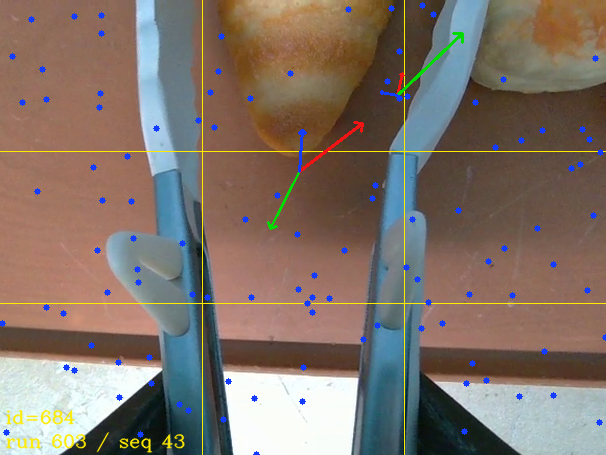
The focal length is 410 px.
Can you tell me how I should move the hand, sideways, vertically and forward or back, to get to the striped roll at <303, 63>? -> 0.2 inches to the right, 2.6 inches up and 3.0 inches forward from the fingertips.
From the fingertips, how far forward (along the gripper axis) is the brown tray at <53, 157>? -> 4.1 inches more.
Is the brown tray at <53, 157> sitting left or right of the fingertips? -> Easy: left.
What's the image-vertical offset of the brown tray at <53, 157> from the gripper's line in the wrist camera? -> 1.0 inches up in the wrist view.
